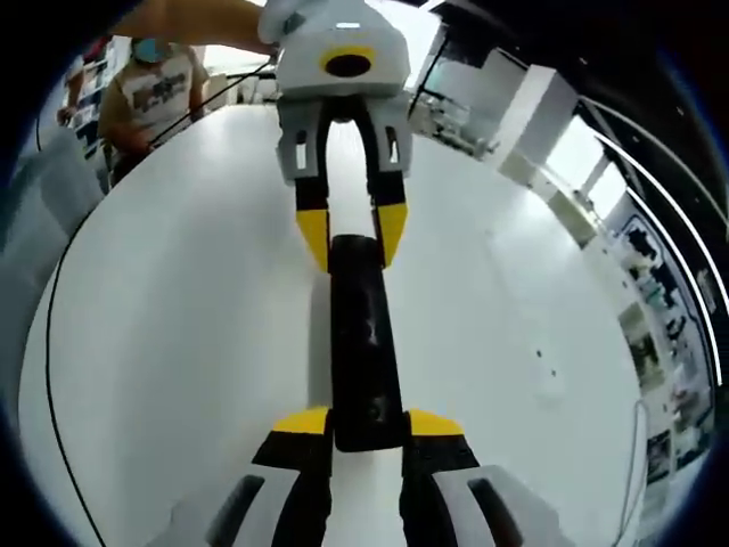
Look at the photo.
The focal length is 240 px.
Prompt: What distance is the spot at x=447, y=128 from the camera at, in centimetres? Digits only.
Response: 188

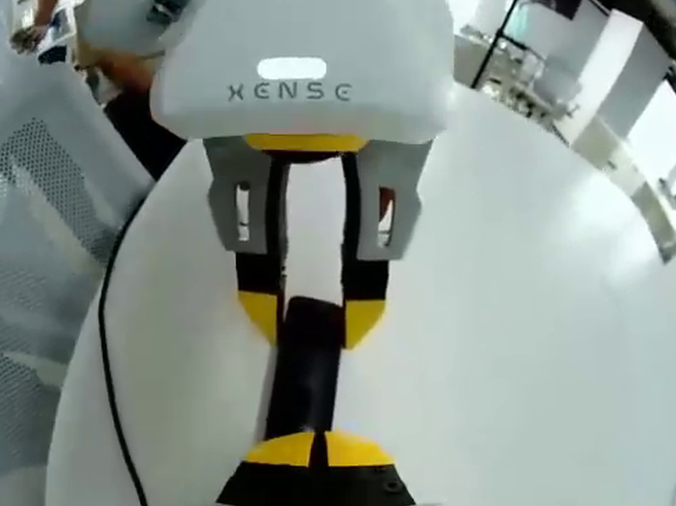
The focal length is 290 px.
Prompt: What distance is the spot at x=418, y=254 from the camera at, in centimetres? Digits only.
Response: 24

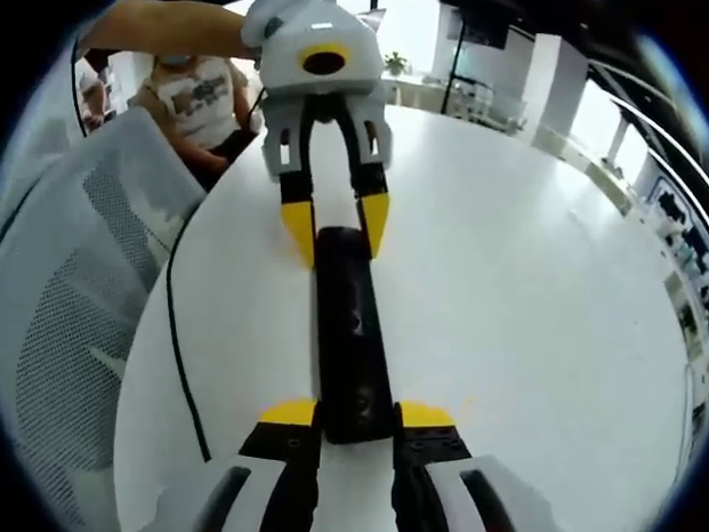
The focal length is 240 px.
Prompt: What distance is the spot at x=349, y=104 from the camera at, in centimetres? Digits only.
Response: 15

